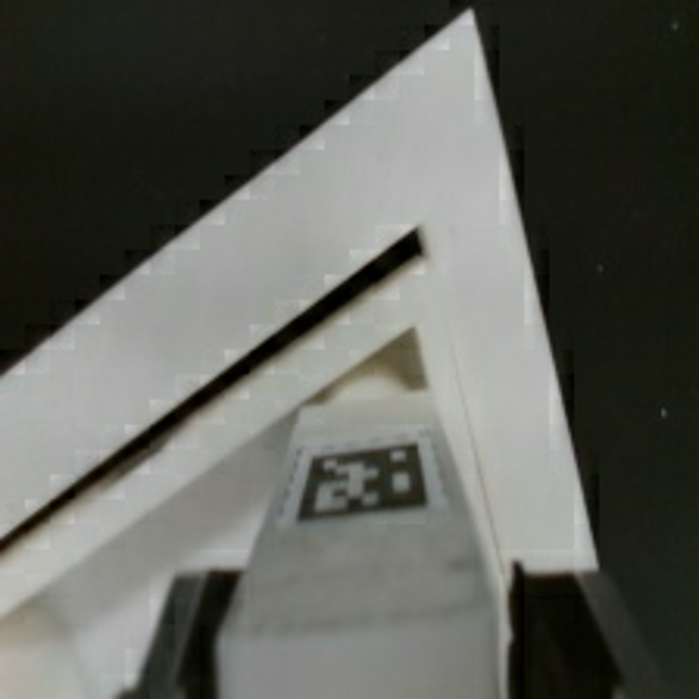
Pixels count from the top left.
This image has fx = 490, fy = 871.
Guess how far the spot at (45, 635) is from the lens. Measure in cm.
14.9 centimeters
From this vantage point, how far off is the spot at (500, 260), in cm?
11.1 centimeters
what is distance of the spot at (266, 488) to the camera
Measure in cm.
14.6 centimeters
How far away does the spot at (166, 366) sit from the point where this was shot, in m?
0.118 meters
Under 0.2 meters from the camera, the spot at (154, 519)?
yes
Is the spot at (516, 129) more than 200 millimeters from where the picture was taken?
no
